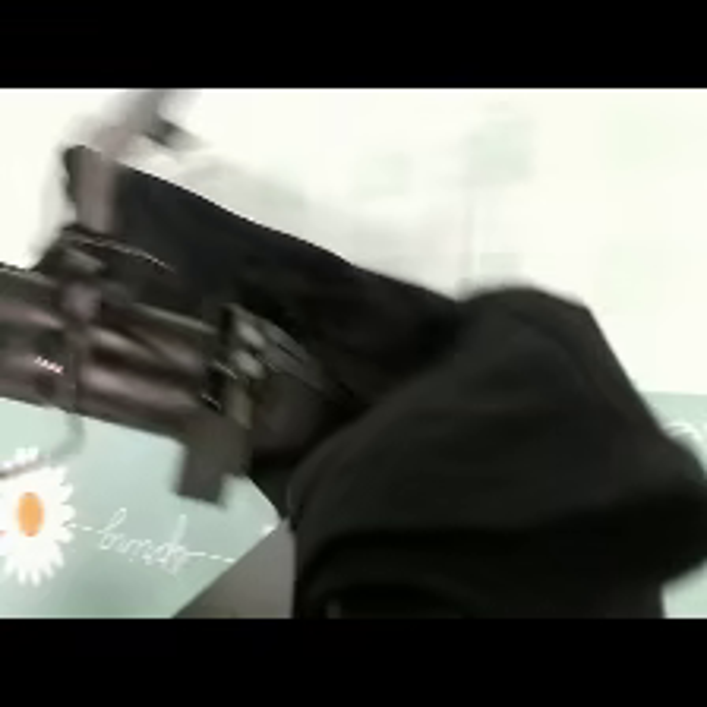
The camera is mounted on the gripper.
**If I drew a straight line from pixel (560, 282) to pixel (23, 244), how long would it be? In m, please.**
The distance from pixel (560, 282) to pixel (23, 244) is 0.504 metres.

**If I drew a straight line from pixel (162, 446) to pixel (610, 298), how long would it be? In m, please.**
The distance from pixel (162, 446) to pixel (610, 298) is 0.346 metres.

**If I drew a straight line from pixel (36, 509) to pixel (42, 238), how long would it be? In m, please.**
The distance from pixel (36, 509) to pixel (42, 238) is 0.250 metres.

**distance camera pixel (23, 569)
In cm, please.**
The range from the camera to pixel (23, 569) is 65.7 centimetres.

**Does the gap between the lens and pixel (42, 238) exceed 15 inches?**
Yes

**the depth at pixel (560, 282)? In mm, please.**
Along the camera's viewing axis, pixel (560, 282) is 410 millimetres out.

